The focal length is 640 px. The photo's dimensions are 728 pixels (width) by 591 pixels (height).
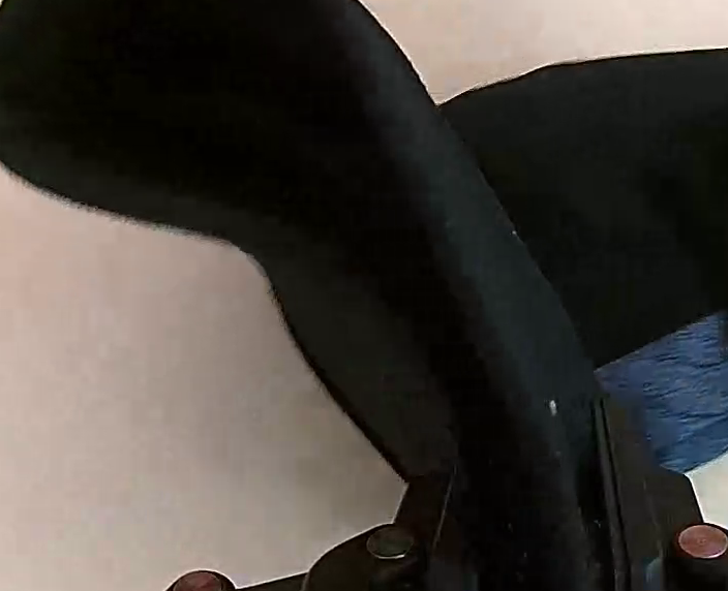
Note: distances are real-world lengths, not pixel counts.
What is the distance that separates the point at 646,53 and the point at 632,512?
287mm

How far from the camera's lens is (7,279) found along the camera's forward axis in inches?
11.54

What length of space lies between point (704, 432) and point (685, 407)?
1.7 cm

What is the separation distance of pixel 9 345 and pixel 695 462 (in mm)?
334

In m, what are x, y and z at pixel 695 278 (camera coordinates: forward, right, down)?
(0.246, 0.141, -0.006)

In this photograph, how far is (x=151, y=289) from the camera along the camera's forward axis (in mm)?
292

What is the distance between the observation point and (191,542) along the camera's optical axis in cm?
27.7

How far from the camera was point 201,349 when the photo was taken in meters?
0.29

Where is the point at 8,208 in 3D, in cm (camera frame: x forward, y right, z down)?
(29.8, -19.2, -4.0)

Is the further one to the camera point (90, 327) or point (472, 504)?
point (90, 327)

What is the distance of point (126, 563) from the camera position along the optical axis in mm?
277

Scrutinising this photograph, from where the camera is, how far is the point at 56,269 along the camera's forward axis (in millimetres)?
294

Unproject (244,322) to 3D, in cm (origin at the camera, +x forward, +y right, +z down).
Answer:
(28.7, -5.5, 1.3)

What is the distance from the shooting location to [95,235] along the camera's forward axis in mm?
295

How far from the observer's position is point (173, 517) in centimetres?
27.9

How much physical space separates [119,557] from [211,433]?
0.08 meters

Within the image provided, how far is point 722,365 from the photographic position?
244mm

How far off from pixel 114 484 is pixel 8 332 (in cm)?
9.1

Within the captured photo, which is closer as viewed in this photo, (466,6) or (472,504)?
(472,504)

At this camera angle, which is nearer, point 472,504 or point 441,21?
point 472,504

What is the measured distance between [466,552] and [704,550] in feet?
0.10
